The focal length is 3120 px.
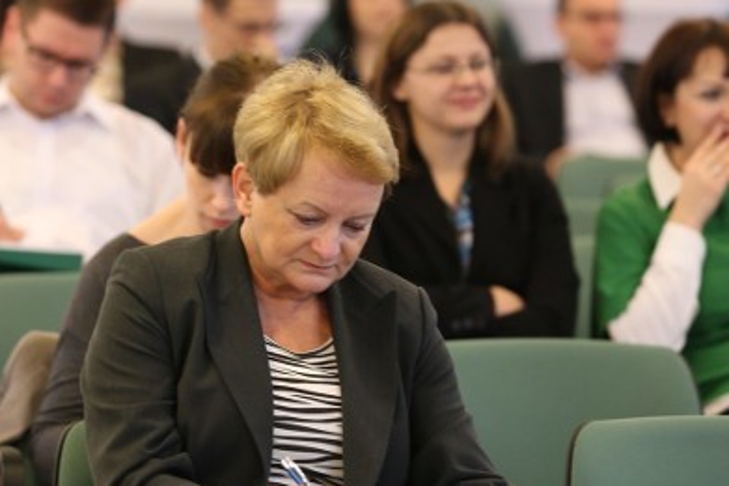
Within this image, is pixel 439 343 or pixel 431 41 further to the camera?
pixel 431 41

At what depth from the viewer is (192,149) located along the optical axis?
4947 millimetres

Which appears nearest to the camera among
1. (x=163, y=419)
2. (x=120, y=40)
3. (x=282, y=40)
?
(x=163, y=419)

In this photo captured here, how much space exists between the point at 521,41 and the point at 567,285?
813 cm

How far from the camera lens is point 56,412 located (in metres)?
4.81

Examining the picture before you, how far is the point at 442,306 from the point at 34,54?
115 centimetres

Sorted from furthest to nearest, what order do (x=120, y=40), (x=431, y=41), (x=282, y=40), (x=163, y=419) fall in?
(x=282, y=40), (x=120, y=40), (x=431, y=41), (x=163, y=419)

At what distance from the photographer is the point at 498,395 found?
17.3 ft

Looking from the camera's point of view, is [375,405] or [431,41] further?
[431,41]

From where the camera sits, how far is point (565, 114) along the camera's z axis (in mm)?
11729

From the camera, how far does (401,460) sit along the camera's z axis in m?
4.25

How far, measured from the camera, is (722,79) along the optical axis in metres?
6.49

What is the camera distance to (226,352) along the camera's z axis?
4.12 m

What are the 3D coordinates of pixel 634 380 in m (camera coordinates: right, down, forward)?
(0.46, 0.24, 5.33)

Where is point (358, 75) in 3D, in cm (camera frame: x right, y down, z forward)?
(-2, -57, 1069)

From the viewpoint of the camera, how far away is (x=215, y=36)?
973cm

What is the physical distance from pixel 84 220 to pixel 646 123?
4.28ft

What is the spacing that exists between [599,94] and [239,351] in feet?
25.9

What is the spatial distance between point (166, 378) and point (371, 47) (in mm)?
7193

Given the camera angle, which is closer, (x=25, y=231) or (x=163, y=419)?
(x=163, y=419)

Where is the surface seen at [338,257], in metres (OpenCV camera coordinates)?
(-0.03, 0.02, 4.12)

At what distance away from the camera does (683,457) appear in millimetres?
4424

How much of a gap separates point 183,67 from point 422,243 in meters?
3.19
